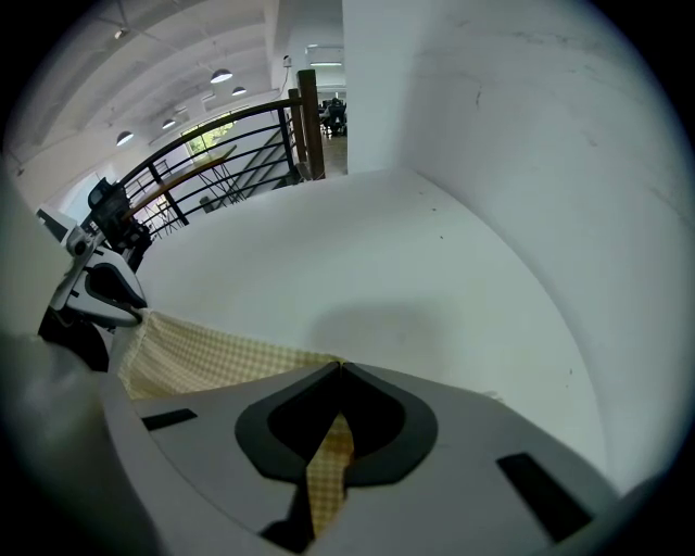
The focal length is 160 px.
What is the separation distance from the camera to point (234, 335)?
137 mm

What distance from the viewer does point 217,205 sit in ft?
6.62

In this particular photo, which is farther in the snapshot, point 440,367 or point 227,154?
point 227,154

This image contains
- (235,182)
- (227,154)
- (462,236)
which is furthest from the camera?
(235,182)

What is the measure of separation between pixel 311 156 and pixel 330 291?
2.08 metres

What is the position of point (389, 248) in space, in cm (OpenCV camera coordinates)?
(5.0, -3.8, 18.7)

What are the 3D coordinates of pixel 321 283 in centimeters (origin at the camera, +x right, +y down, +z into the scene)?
(-2.5, 0.4, 16.7)

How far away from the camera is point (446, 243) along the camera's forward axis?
0.606 ft

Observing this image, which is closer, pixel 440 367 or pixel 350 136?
pixel 440 367

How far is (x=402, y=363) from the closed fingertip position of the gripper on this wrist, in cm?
5.2

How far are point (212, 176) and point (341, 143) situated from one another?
2626 millimetres

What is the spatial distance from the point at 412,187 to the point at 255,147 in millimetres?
2666

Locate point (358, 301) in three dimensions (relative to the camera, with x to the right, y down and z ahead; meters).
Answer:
(0.012, 0.020, 0.152)

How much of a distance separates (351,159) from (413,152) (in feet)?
1.34

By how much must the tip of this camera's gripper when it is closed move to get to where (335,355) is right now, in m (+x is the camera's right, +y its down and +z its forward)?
(-0.002, 0.007, 0.016)

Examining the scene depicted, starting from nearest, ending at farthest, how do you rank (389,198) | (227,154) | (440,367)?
(440,367)
(389,198)
(227,154)

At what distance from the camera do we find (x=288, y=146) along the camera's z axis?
1.41 m

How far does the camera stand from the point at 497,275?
5.97 inches

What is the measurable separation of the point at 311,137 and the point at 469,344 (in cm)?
214.7

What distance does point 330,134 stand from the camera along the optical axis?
3.00m

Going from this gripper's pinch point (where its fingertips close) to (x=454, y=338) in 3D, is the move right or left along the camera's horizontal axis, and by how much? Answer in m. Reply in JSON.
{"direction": "right", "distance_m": 0.099}

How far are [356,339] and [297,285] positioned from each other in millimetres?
84

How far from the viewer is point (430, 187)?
27.9cm

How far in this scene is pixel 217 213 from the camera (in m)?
0.28

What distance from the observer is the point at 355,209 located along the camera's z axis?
0.24 metres

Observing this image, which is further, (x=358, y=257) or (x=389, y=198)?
(x=389, y=198)
